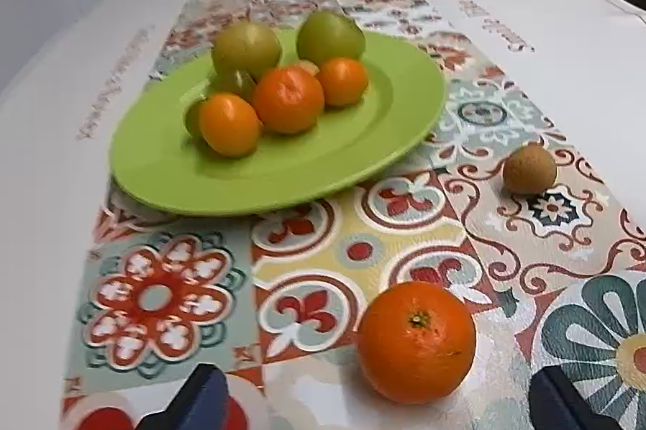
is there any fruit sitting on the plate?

yes, there is

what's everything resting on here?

a white table with a patterned runner

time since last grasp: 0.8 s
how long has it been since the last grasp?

0.8 s

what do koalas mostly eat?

koalas mostly eat eucalyptus leaves.

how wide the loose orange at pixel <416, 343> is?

40 mm

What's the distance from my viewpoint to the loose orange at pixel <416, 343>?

134 mm

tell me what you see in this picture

a green plate of mixed fruit sits on a colorful tile-patterned runner, with an orange citrus fruit and a small round brown item lying nearby, and dark gripper tips at the bottom edge.

